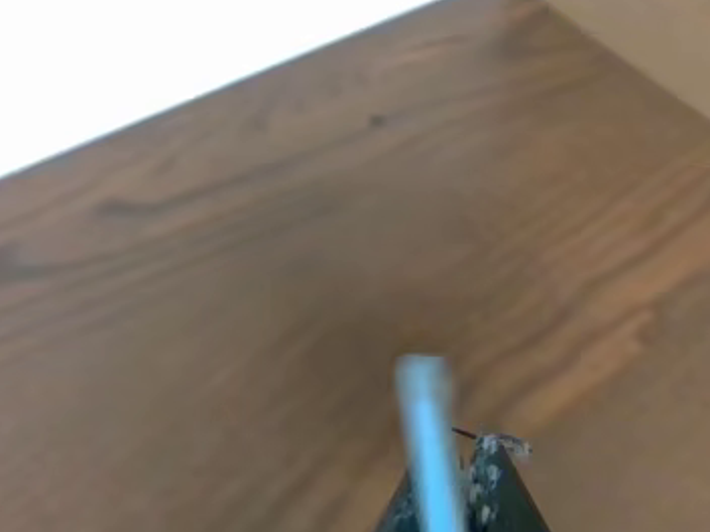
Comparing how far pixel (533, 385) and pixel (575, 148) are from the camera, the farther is pixel (575, 148).
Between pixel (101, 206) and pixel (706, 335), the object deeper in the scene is pixel (101, 206).
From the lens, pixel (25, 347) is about 39.5 centimetres away.
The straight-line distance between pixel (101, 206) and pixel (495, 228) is 25.7 centimetres.
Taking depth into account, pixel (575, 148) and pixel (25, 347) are 36.5 centimetres apart.
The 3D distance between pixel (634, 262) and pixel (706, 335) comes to 6.1 centimetres.
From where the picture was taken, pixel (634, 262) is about 38.0 centimetres away.
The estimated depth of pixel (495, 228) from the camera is 40.9 centimetres.
